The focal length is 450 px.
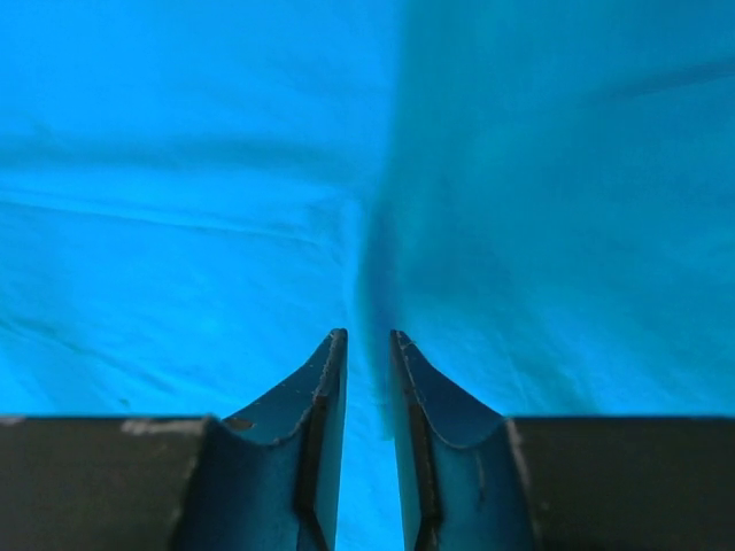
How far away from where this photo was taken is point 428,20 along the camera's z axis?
136 mm

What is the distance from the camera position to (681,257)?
5.18 inches

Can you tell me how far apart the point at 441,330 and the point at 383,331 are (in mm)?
27

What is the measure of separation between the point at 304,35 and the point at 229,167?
0.063 m

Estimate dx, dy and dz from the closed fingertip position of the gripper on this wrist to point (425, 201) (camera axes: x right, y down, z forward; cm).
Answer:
(2.0, -4.7, 0.8)

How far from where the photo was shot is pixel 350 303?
19.2cm

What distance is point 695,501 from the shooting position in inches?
1.19

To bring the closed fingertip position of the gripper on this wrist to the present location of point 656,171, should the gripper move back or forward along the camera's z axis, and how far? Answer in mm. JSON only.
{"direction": "back", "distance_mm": 24}

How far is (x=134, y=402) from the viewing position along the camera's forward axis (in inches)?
11.79

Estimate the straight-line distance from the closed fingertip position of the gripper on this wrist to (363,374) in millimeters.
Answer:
62

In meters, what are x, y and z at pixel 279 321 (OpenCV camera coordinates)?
(-0.044, 0.020, 0.214)

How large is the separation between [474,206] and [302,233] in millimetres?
73

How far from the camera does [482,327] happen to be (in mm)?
169

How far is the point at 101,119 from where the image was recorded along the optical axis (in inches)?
8.13

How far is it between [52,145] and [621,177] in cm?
25.9

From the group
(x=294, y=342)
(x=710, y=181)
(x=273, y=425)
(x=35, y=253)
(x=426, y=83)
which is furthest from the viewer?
(x=35, y=253)

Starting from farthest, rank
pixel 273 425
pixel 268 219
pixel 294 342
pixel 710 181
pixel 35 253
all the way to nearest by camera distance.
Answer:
pixel 35 253 → pixel 294 342 → pixel 268 219 → pixel 710 181 → pixel 273 425

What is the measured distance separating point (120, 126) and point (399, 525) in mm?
243

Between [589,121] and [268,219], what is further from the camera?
[268,219]

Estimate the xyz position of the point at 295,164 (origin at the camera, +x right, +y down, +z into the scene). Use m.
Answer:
(-0.030, -0.045, 0.174)

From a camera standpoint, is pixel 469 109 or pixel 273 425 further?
pixel 469 109

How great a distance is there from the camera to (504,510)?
3.2cm

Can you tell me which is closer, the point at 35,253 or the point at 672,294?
the point at 672,294

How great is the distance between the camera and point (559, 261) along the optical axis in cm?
14.7

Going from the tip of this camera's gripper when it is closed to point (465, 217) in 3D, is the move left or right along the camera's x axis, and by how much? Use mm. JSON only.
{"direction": "right", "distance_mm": 34}

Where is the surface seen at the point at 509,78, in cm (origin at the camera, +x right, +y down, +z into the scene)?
(4.1, -6.0, 13.3)

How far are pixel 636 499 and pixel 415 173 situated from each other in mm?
135
